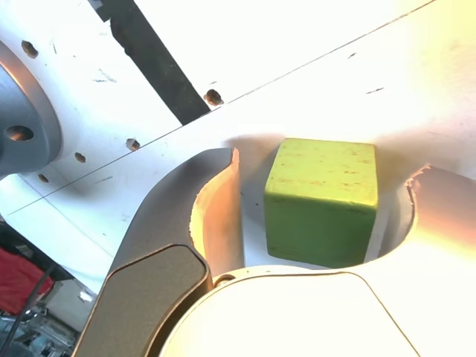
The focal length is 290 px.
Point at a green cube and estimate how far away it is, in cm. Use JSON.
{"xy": [321, 193], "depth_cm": 10.5}
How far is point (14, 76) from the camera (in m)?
0.155
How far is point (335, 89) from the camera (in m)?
0.116
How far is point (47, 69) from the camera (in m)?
0.156
